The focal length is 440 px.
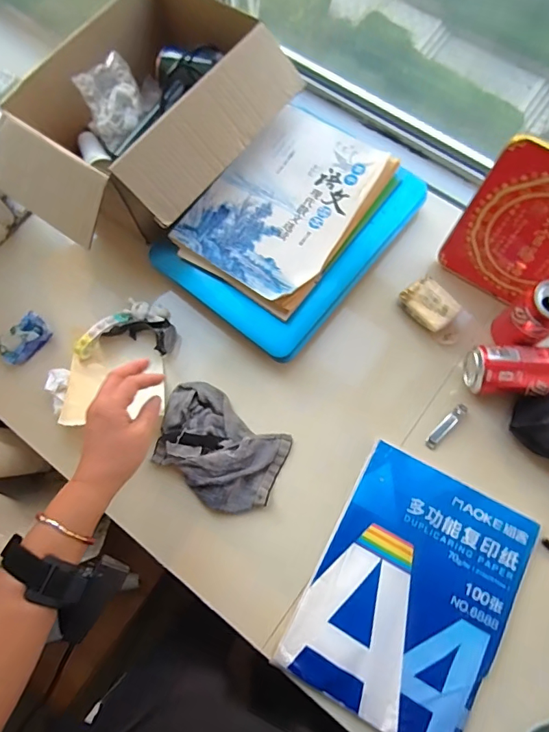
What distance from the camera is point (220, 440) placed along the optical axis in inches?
23.31

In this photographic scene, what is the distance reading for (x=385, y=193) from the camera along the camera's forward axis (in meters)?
0.660

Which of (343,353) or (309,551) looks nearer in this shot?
(309,551)

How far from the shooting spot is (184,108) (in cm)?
57.7

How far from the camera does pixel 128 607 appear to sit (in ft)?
2.531

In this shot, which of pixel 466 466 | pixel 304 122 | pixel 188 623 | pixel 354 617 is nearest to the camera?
pixel 354 617

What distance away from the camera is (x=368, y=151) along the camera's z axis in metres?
0.642

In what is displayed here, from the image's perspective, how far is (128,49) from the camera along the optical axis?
69.9 cm

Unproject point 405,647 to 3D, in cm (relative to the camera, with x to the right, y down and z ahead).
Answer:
(15.4, 33.0, 51.7)

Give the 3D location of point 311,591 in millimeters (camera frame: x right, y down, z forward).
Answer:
(46, 276, 539)

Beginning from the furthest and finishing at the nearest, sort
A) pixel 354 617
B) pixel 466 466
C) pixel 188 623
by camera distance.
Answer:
pixel 188 623, pixel 466 466, pixel 354 617

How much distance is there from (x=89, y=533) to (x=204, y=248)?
1.275 feet

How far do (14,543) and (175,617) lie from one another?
43.7 cm

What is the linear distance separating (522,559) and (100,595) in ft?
1.594

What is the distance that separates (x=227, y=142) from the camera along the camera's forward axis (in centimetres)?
60.3

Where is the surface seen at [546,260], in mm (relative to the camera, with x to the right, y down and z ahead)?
(357, -139, 580)

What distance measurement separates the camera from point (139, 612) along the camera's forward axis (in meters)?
0.770

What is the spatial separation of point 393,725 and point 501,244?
1.981 feet

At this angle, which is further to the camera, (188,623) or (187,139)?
(188,623)

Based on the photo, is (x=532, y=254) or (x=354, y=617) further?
(x=532, y=254)

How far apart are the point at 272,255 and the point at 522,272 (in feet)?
1.128

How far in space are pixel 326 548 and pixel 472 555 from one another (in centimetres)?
18.0

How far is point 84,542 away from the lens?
0.406 m
